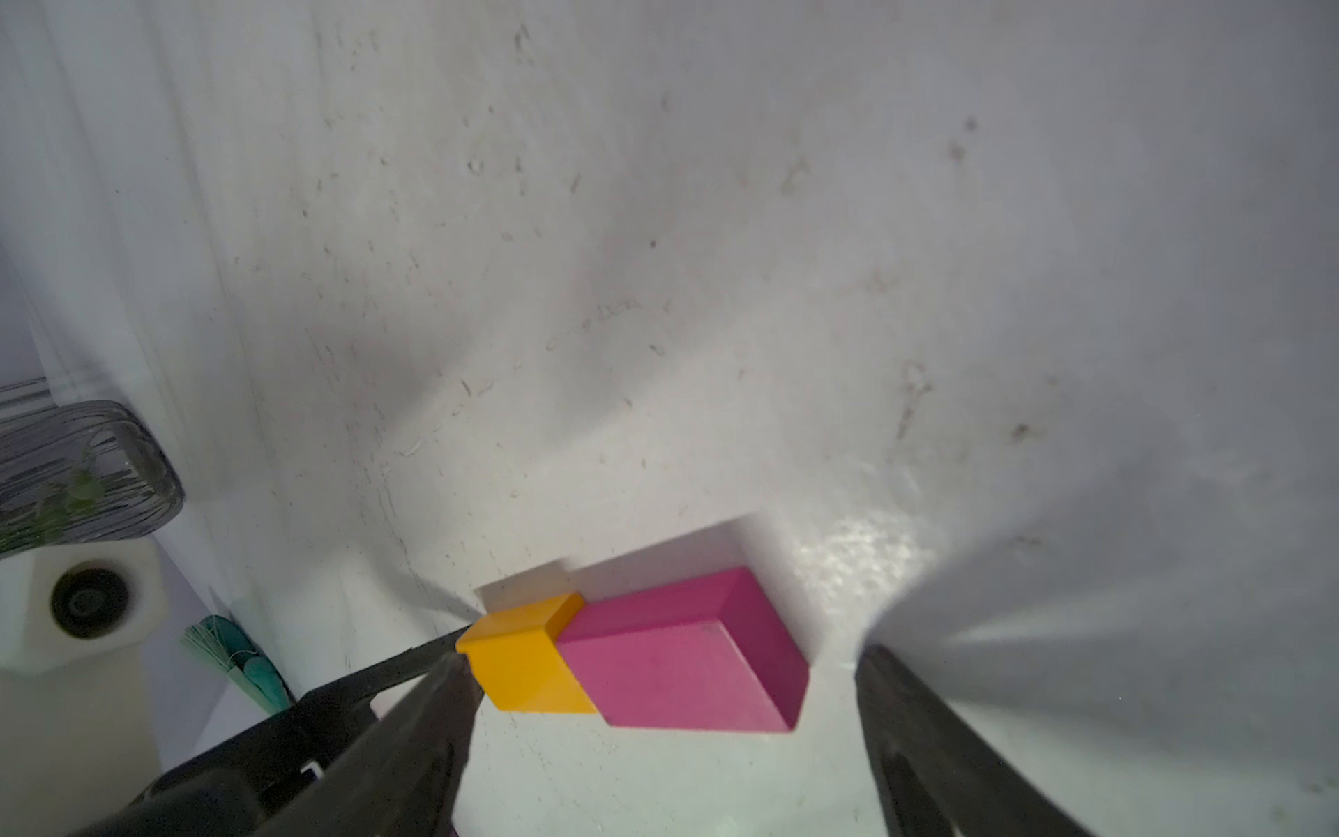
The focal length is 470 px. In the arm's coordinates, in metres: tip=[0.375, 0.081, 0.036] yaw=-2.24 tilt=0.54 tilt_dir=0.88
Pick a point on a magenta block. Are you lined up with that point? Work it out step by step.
Magenta block: at (681, 655)
Where the gripper would land: (682, 648)
Offset right in the image ~ -0.001 m
Offset up in the image ~ -0.002 m
Image right, in the arm's axes = (cos(yaw), sin(yaw)) = (cos(-2.24), sin(-2.24)) = (-0.620, -0.784)
Image up, in the arm's axes = (-sin(yaw), cos(yaw)) = (0.784, -0.620)
Move = offset right * image right + offset up * image up = -0.001 * (-0.620, -0.784) + (-0.002) * (0.784, -0.620) = (-0.001, 0.002) m
New position = tip + move = (0.375, 0.081) + (-0.001, 0.002) = (0.374, 0.083) m
Length of the move = sqrt((-0.001)**2 + 0.002**2) = 0.002 m
Lined up (within 0.02 m)? 0.002 < 0.02, so yes
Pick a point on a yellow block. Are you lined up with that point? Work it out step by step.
Yellow block: at (527, 681)
Where the gripper would land: (682, 648)
Offset right in the image ~ -0.052 m
Offset up in the image ~ -0.047 m
Image right, in the arm's axes = (cos(yaw), sin(yaw)) = (cos(-2.24), sin(-2.24)) = (-0.620, -0.784)
Image up, in the arm's axes = (-sin(yaw), cos(yaw)) = (0.784, -0.620)
Move = offset right * image right + offset up * image up = -0.052 * (-0.620, -0.784) + (-0.047) * (0.784, -0.620) = (-0.005, 0.070) m
New position = tip + move = (0.375, 0.081) + (-0.005, 0.070) = (0.370, 0.151) m
Length of the move = sqrt((-0.005)**2 + 0.070**2) = 0.070 m
Lined up (within 0.02 m)? 0.070 >= 0.02, so no
